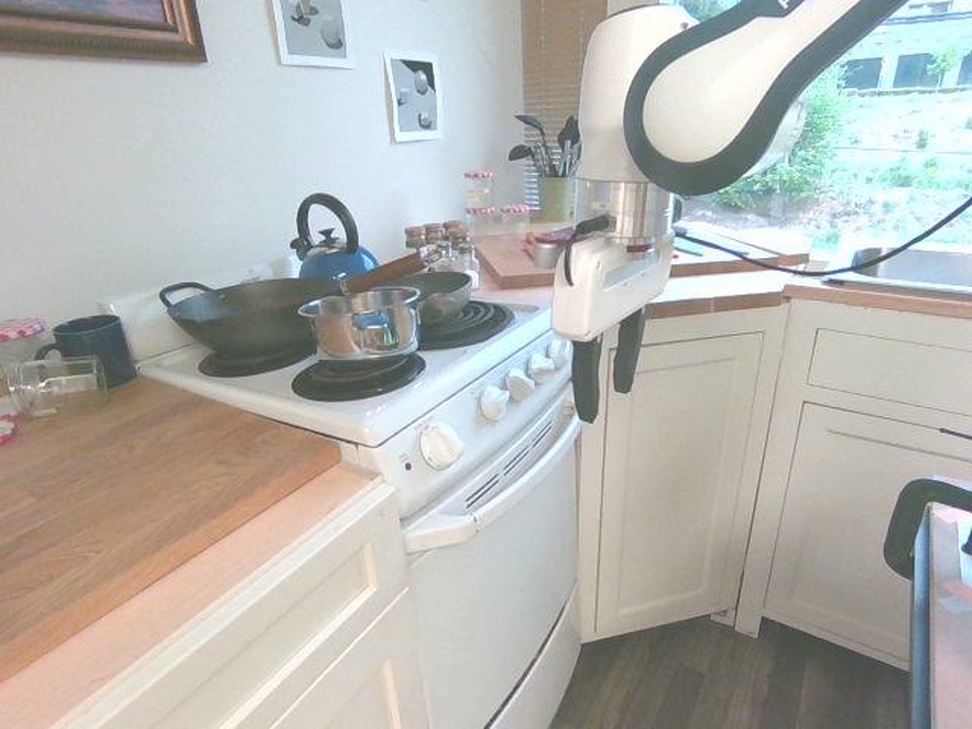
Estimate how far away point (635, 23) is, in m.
0.468
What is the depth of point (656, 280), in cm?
62.2
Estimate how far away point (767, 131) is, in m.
0.376
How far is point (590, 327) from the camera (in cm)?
51.0
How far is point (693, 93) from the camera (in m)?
0.376
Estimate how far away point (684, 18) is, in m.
0.473
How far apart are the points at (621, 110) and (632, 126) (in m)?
0.080
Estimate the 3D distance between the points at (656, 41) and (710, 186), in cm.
14.7
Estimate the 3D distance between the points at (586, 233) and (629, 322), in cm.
16.2
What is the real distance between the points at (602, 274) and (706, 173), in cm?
13.1
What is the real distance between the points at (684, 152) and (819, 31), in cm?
9.5
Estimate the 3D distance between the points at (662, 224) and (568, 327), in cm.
12.8
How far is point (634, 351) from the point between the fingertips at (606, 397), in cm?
5.8
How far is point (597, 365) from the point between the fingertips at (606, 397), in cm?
7.7
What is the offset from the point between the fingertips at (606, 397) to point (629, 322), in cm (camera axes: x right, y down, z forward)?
2.4, -7.8, 0.3
